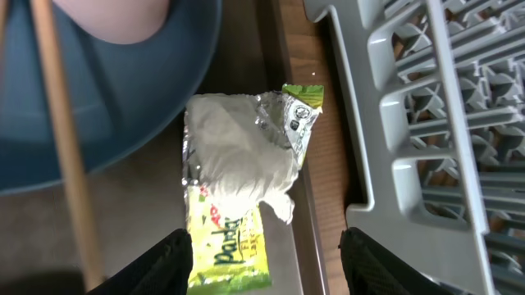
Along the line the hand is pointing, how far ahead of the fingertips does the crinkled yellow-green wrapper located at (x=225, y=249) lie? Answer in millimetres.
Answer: 54 mm
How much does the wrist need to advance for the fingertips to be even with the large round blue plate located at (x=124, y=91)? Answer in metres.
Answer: 0.09 m
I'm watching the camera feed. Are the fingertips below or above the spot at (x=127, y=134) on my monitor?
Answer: below
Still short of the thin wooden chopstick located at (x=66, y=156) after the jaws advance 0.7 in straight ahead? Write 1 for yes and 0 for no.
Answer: 1
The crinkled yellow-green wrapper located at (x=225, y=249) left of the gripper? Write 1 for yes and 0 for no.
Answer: 1
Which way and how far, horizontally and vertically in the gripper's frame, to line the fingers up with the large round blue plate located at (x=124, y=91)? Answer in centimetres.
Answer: 9 cm left / 3 cm up
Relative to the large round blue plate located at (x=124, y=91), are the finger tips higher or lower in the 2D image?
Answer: lower
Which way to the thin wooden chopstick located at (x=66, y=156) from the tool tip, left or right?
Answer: left
